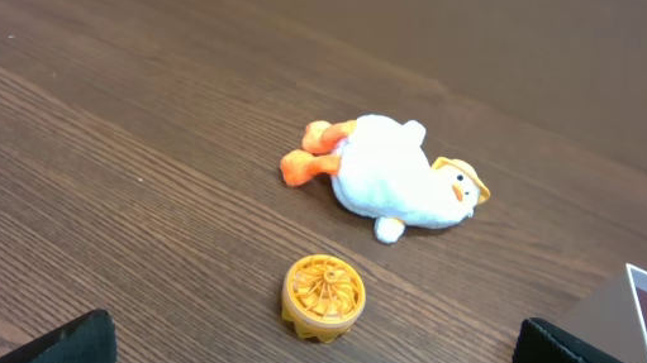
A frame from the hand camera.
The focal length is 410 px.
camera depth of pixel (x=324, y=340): 248 mm.
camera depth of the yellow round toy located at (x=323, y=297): 245 mm.
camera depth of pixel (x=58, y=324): 219 mm.
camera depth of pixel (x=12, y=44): 398 mm.
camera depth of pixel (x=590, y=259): 381 mm.
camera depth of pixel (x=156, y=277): 255 mm.
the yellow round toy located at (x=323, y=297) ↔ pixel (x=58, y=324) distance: 146 mm.
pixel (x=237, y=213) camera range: 312 mm.
